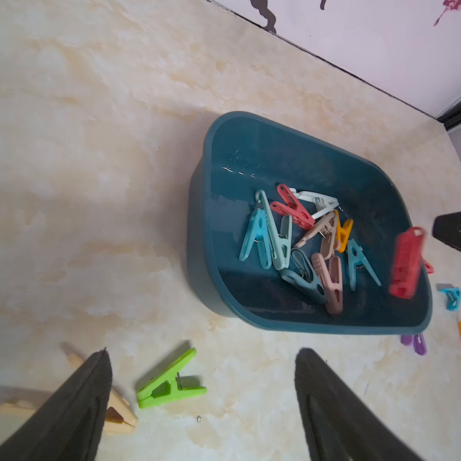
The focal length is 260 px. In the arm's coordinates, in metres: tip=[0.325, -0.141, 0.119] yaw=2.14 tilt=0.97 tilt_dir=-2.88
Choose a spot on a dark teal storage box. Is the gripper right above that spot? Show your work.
Dark teal storage box: at (259, 154)
Where the gripper would land: (136, 360)
Offset right in the image: about 0.097 m
Offset up in the image: about 0.173 m
Image right, in the arm's axes = (cos(yaw), sin(yaw)) = (cos(2.14), sin(2.14)) = (-0.539, 0.842)
Image up, in the arm's axes = (-sin(yaw), cos(yaw)) = (-0.842, -0.539)
Move = offset right * image right + offset up * image up = 0.097 * (-0.539, 0.842) + 0.173 * (-0.842, -0.539) = (-0.198, -0.012) m
Goal = tip + move = (0.325, -0.141) + (-0.198, -0.012) = (0.127, -0.153) m
Length of the move = sqrt((-0.198)^2 + (-0.012)^2) = 0.198 m
Lined up (within 0.02 m)? 0.198 >= 0.02, so no
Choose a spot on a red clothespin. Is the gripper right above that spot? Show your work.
Red clothespin: at (292, 208)
Where the gripper would land: (136, 360)
Offset right in the image: about 0.156 m
Offset up in the image: about 0.140 m
Image right, in the arm's axes = (cos(yaw), sin(yaw)) = (cos(2.14), sin(2.14)) = (-0.539, 0.842)
Image up, in the arm's axes = (-sin(yaw), cos(yaw)) = (-0.842, -0.539)
Move = offset right * image right + offset up * image up = 0.156 * (-0.539, 0.842) + 0.140 * (-0.842, -0.539) = (-0.202, 0.056) m
Goal = tip + move = (0.325, -0.141) + (-0.202, 0.056) = (0.123, -0.085) m
Length of the move = sqrt((-0.202)^2 + 0.056^2) = 0.210 m
Lined up (within 0.02 m)? 0.210 >= 0.02, so no
